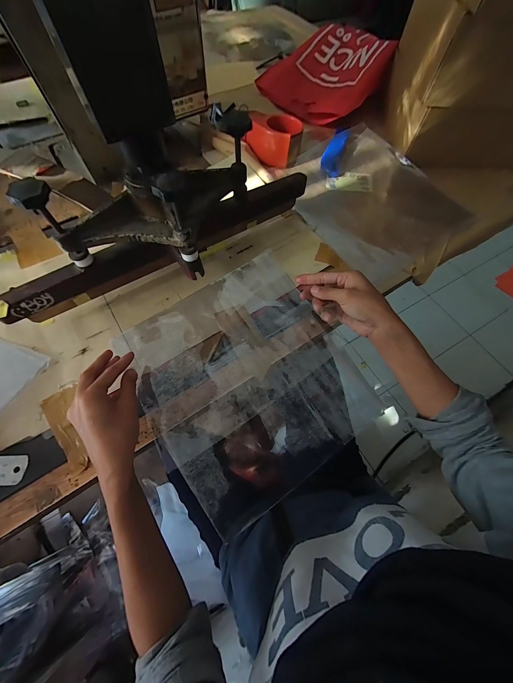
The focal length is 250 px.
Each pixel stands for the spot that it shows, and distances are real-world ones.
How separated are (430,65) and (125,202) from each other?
1.847 ft

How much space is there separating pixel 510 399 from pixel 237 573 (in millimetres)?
1317

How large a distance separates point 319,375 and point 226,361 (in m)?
0.134

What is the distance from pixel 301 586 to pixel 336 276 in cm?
36.0

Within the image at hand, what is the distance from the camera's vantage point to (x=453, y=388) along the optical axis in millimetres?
310

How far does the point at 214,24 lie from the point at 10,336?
108.2cm

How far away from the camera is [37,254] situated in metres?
0.428

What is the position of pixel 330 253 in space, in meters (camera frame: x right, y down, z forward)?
(0.128, -0.151, 0.432)

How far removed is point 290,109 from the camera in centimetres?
62.0

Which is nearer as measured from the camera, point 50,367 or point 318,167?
point 50,367

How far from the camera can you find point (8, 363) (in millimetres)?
342

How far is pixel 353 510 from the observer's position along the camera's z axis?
0.363 metres

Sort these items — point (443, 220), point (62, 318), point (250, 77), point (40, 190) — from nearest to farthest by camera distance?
point (40, 190)
point (62, 318)
point (443, 220)
point (250, 77)

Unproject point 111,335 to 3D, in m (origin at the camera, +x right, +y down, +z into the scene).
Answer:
(-0.211, -0.009, 0.367)

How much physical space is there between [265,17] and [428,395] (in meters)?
1.290

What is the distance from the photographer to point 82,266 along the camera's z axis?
327 millimetres

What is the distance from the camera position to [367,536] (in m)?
0.286

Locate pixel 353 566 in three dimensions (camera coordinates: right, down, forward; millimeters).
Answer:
(103, 240, 267)

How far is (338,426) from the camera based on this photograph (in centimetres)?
34.8

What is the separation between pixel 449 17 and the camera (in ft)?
1.275

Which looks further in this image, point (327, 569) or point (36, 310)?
point (36, 310)

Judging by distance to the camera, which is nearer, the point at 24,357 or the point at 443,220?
the point at 24,357

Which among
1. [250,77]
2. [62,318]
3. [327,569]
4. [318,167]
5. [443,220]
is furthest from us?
[250,77]
